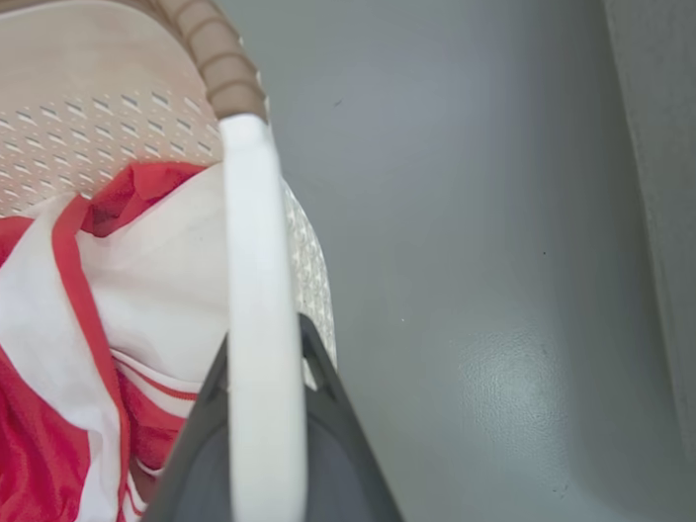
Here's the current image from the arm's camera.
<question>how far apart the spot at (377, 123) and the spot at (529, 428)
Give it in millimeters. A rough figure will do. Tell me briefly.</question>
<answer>roughly 148mm</answer>
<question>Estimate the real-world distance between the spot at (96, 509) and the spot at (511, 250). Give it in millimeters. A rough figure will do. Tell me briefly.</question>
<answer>~195mm</answer>
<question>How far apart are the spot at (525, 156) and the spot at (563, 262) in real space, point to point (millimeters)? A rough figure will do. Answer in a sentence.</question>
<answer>That's roughly 48mm.</answer>
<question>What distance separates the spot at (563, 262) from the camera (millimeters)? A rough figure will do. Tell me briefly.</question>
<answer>222mm or so.</answer>
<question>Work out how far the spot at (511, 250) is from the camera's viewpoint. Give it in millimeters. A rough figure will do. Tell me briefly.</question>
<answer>Estimated at 218mm.</answer>
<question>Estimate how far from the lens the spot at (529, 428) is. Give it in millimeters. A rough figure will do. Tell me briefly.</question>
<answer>Roughly 206mm from the viewpoint.</answer>
